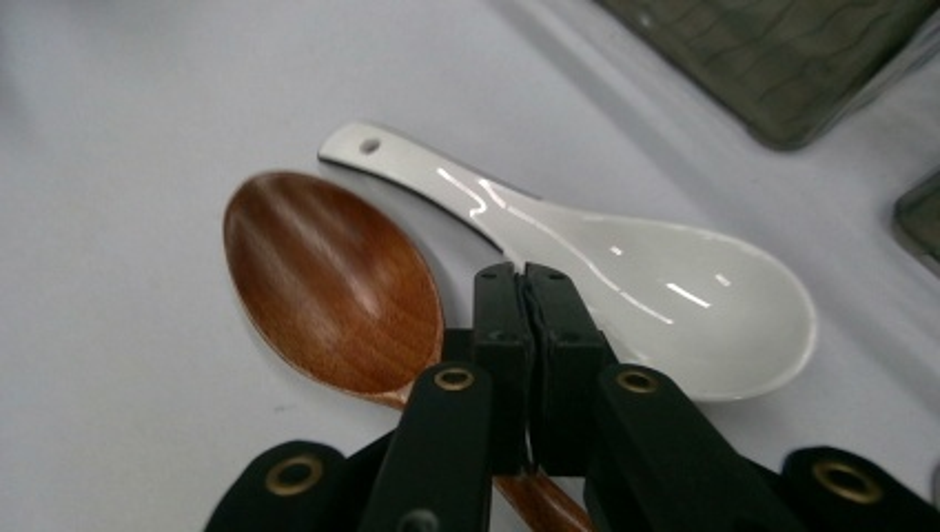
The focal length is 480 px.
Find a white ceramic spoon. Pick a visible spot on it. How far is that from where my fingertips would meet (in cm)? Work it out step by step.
Where the fingertips would meet: pixel (507, 294), depth ≈ 11.2 cm
White ceramic spoon: pixel (699, 307), depth ≈ 10.8 cm
Ahead = object depth - fingertip depth = 10.8 - 11.2 = -0.4 cm
Right of the fingertips ≈ 4.3 cm
Down from the fingertips ≈ 0.3 cm
Total distance = sqrt(ahead^2 + right^2 + down^2) = sqrt((-0.4)^2 + 4.3^2 + 0.3^2) = 4.3 cm
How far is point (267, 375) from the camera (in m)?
0.121
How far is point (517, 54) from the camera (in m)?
0.162
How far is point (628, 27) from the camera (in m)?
0.163
